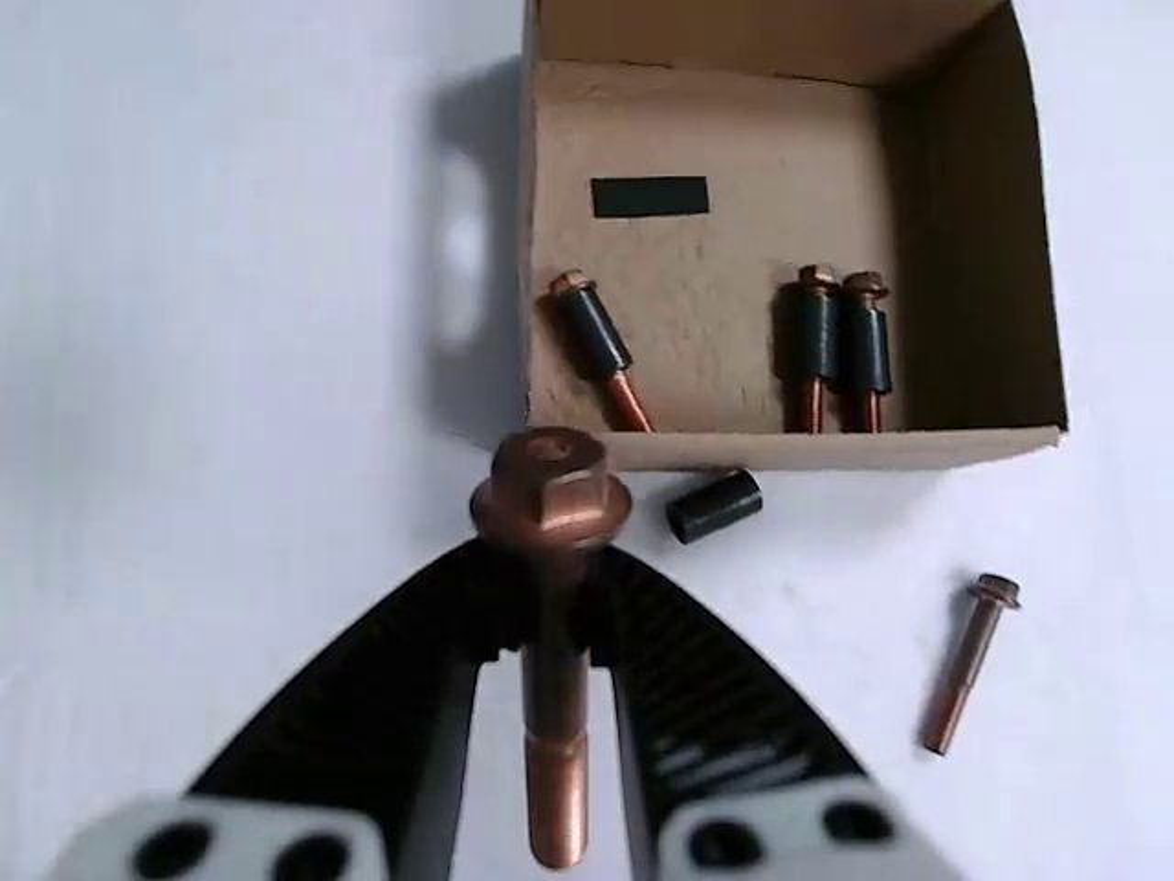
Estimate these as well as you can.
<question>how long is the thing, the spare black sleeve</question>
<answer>3.7 cm</answer>
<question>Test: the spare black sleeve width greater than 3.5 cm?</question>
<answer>No</answer>
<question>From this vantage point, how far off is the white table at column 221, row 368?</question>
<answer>31.3 cm</answer>
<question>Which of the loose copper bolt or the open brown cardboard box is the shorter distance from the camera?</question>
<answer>The open brown cardboard box</answer>
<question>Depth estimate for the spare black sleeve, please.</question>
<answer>31.3 cm</answer>
